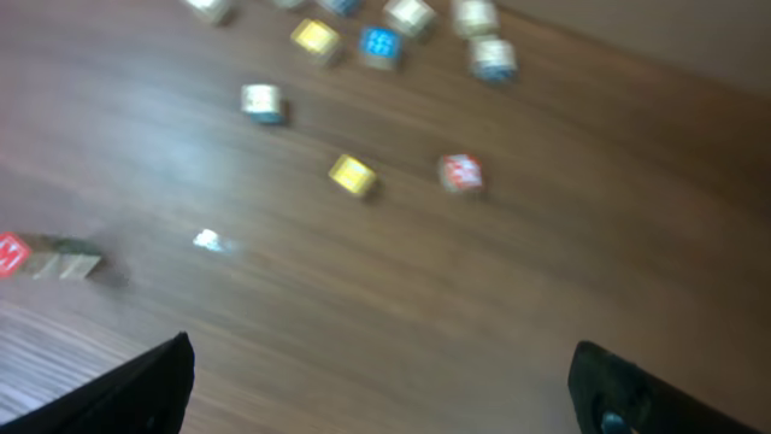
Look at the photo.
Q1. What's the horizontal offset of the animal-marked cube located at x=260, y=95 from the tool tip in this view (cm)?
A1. Approximately 13.5 cm to the left.

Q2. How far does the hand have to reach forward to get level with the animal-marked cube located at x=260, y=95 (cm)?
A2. 36.8 cm.

